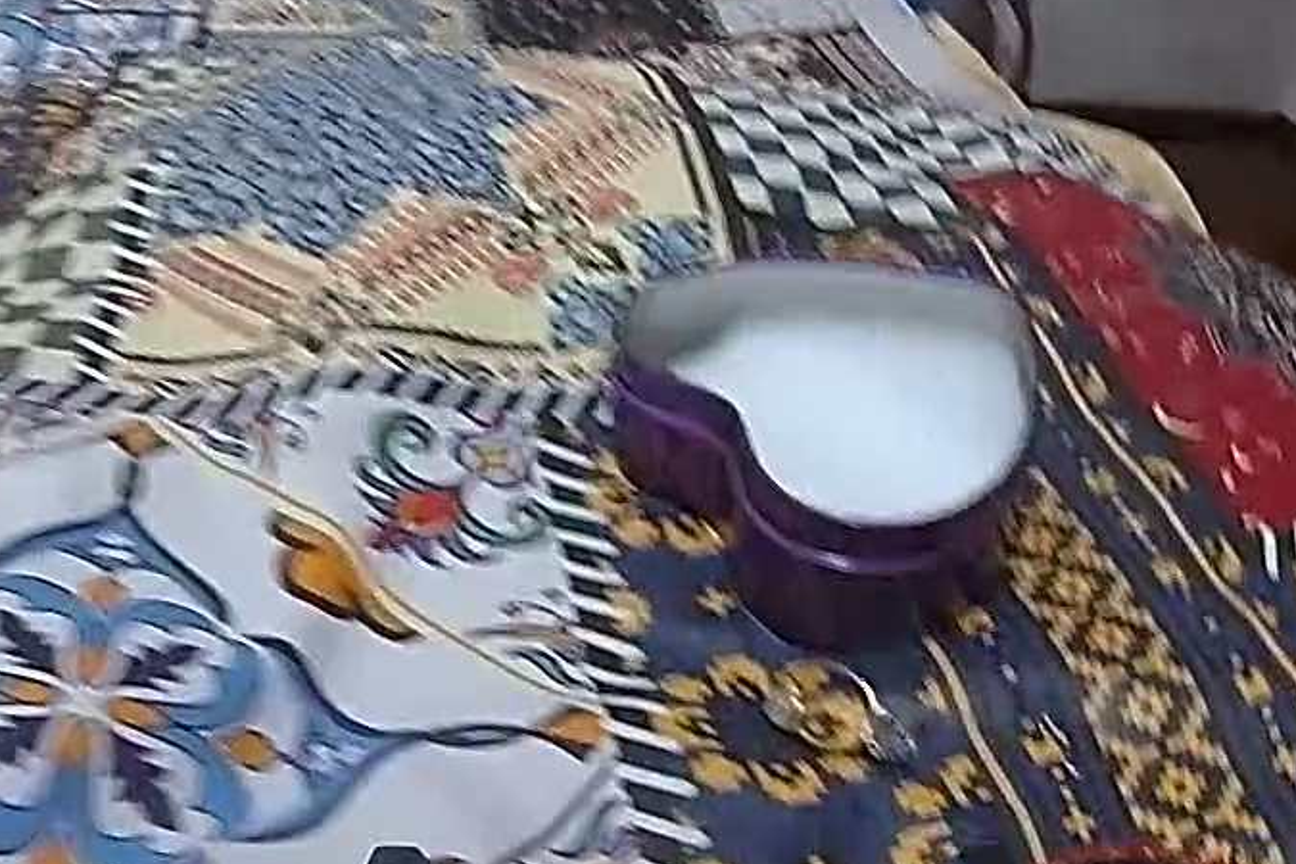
[request] How much is the width of the purple heart-shaped box at <836, 411>? Tell me briefly.
[reply] Around 9.0 centimetres, I'd say.
[request] Identify the one closer to the camera: the purple heart-shaped box at <836, 411> or the patchwork blanket at <110, 507>. Tell me briefly.
[reply] The patchwork blanket is nearer.
